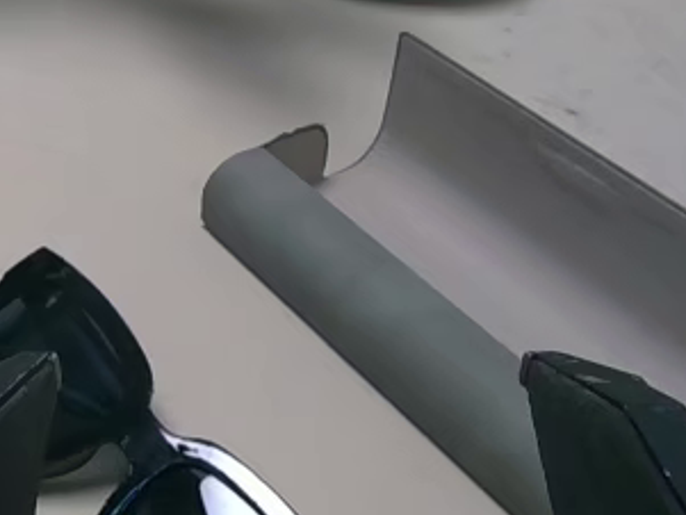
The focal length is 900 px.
> Depth to the spot at (74, 158), please. Report lengths in millimetres. Number only.
300
> Depth to the spot at (634, 69), please. Report lengths in millimetres. Number only.
458
> Depth to the spot at (213, 347), please. Report lengths in millimetres. Number only.
251
> Depth to the spot at (208, 151), please. Report lengths in millimetres. Number only.
323
> Depth to the spot at (233, 233), please. Report lengths in millimetres. Number only.
283
> Depth to the spot at (589, 128), please. Report lengths in millimetres. Number only.
405
